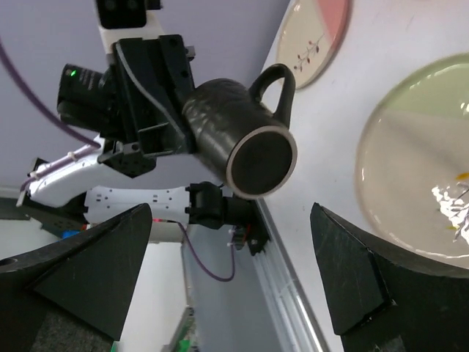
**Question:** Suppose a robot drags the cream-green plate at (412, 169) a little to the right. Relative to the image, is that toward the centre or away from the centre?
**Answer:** away from the centre

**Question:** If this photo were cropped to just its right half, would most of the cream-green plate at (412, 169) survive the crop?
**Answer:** yes

